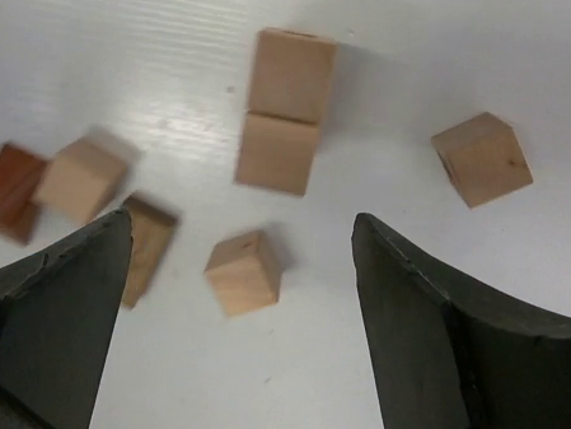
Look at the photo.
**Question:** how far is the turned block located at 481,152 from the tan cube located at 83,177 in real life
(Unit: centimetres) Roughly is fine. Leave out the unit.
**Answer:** 18

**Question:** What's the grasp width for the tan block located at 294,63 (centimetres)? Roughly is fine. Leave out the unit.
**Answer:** 3

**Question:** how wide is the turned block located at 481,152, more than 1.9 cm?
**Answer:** yes

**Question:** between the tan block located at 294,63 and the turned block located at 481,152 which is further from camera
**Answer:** turned block

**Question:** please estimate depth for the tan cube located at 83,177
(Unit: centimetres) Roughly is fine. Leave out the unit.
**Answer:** 24

